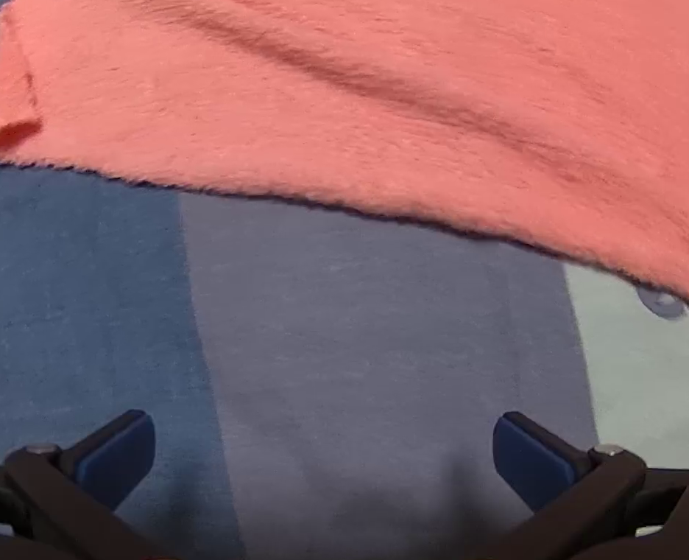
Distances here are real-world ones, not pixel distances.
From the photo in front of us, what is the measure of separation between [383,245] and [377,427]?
0.252ft

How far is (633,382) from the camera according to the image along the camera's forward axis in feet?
0.71

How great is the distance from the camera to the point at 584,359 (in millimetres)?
221

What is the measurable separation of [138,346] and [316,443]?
8.7cm

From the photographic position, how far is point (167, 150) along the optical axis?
0.23 meters

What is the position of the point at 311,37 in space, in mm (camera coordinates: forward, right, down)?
(249, -16, -118)

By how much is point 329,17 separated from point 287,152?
79 millimetres

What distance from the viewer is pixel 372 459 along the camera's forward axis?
214 millimetres

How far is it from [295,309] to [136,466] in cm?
11.8

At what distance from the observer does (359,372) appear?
0.22m

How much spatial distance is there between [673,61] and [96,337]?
0.33 m

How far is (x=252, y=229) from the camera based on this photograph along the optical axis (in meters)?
0.24

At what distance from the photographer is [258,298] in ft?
0.76

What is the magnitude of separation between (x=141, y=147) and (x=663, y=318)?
0.831 ft

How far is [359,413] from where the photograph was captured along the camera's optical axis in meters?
0.22

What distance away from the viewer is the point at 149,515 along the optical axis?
20.6 centimetres

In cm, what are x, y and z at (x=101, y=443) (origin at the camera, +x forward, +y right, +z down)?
(10.7, -5.2, 3.5)

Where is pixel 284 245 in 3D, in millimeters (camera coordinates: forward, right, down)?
(236, -26, -15)
